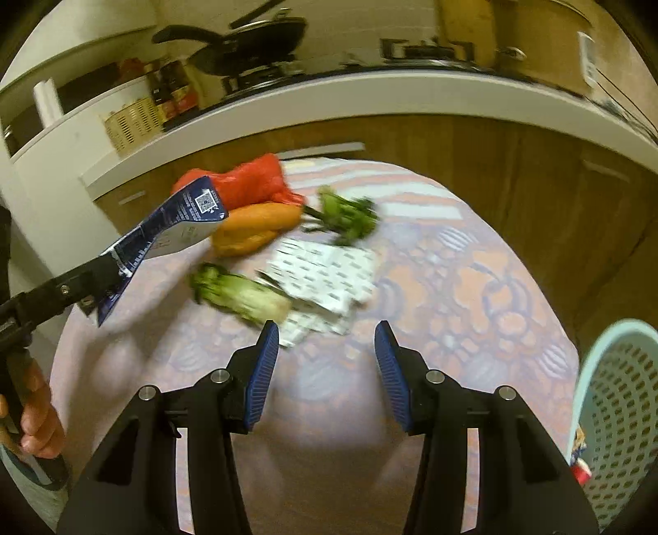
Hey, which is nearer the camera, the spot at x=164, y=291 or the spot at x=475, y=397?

the spot at x=475, y=397

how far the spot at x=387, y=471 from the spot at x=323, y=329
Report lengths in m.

0.10 m

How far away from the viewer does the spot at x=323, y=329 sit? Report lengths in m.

0.16 m

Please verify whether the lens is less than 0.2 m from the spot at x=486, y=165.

no

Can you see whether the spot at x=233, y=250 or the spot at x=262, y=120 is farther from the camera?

the spot at x=262, y=120

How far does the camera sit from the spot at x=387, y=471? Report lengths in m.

0.09 m

